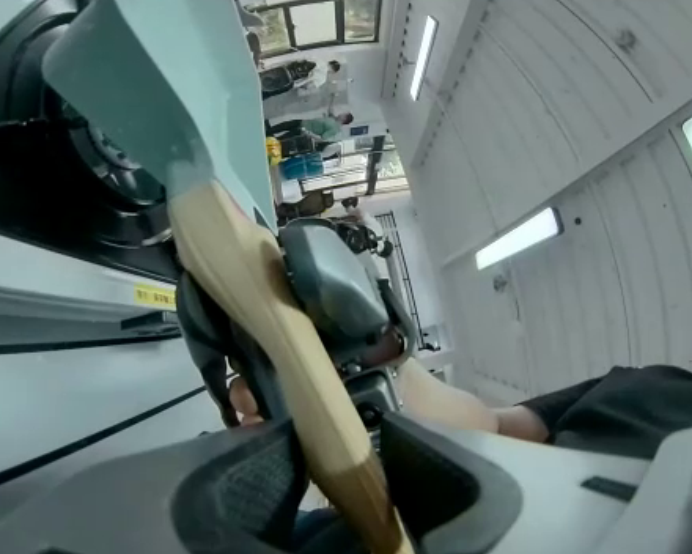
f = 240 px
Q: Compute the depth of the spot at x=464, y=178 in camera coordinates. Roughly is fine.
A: approximately 2.8 m
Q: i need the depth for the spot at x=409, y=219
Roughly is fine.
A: approximately 4.6 m
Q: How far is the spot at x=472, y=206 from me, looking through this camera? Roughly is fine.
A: approximately 2.8 m
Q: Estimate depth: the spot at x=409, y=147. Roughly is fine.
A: approximately 3.9 m
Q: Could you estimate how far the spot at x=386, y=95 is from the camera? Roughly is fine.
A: approximately 3.9 m
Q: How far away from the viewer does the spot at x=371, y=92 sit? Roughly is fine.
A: approximately 3.9 m
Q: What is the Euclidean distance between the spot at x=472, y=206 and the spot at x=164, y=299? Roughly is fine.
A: approximately 3.3 m
